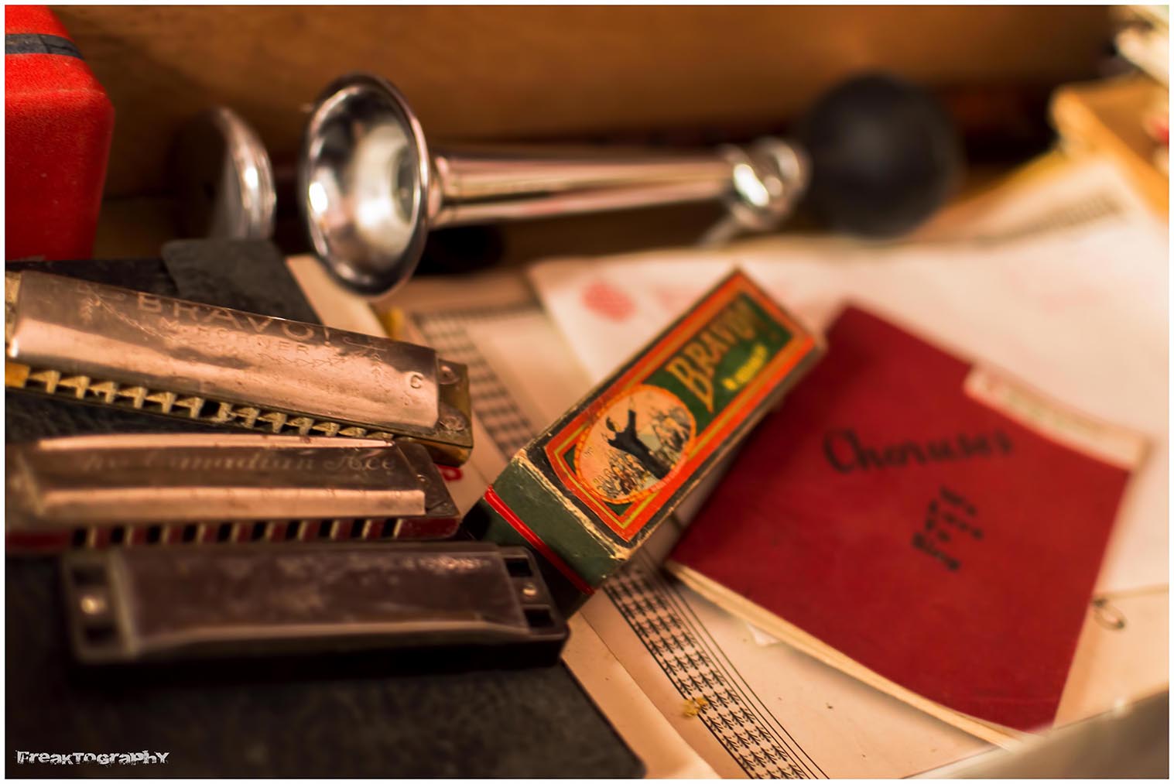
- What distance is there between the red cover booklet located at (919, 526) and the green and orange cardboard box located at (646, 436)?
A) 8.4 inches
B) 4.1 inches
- B) 4.1 inches
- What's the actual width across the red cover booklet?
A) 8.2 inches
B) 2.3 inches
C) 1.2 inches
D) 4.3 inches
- D) 4.3 inches
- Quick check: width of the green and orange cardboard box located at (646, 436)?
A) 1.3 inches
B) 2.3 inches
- A) 1.3 inches
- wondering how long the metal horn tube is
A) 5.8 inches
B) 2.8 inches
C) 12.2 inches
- A) 5.8 inches
